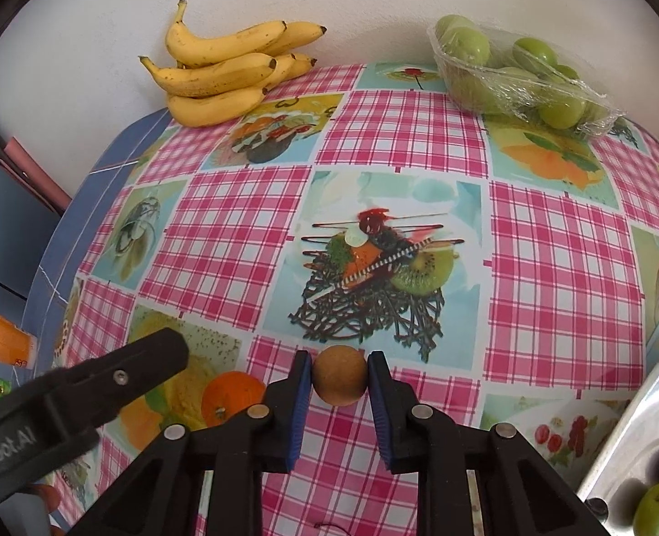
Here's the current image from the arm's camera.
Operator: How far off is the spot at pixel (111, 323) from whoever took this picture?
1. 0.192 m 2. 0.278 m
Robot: 1. 0.192 m
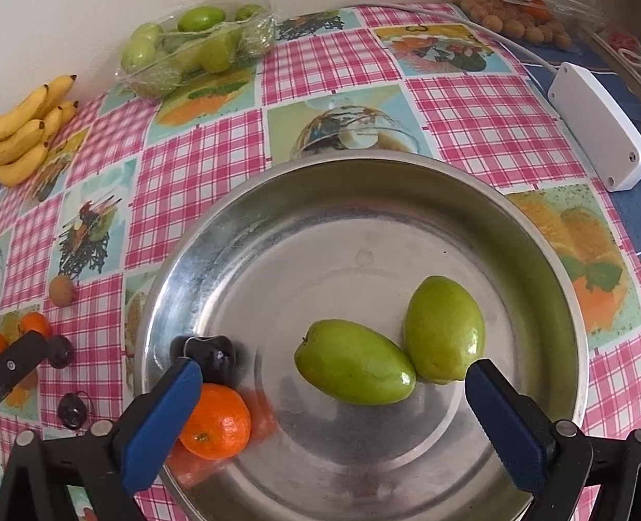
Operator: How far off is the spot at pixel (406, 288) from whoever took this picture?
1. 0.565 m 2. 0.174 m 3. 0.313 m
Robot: 2. 0.174 m
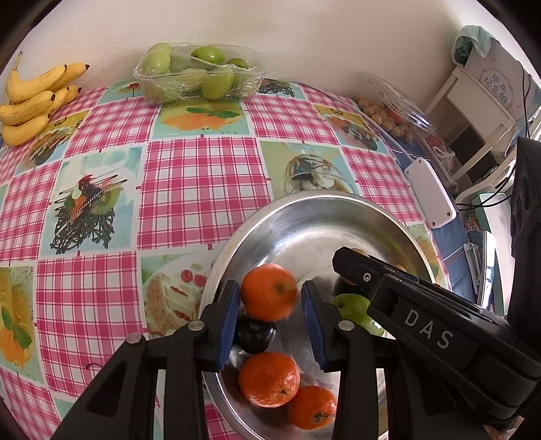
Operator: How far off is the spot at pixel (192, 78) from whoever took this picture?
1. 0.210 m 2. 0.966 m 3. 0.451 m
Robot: 1. 0.210 m
